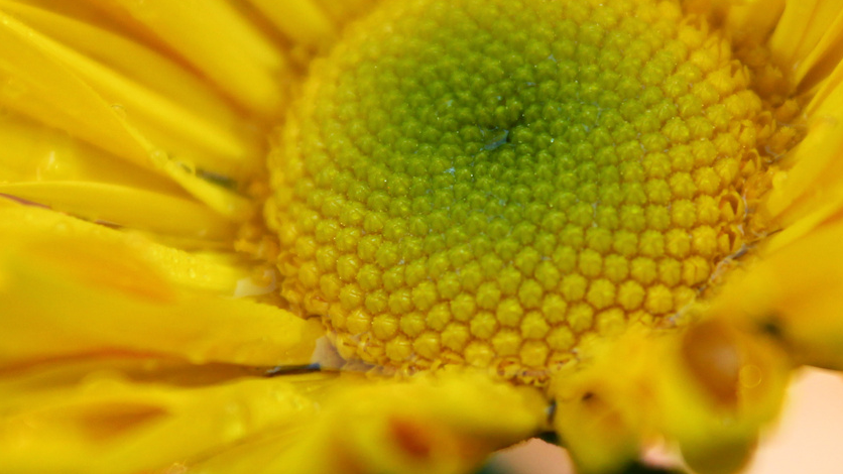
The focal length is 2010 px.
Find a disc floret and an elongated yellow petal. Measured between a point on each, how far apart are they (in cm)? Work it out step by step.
Disc floret: at (511, 166), depth ≈ 7.4 cm
Elongated yellow petal: at (61, 300), depth ≈ 5.7 cm
Gap in the image plane ≈ 1.3 cm
Depth gap = 7.4 - 5.7 = 1.7 cm
Straight-line distance = √(gap in the image plane² + depth gap²) = √(1.3² + 1.7²) = 2.1 cm
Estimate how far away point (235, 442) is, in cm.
6.1
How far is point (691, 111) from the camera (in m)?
0.074
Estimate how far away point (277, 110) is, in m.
0.081
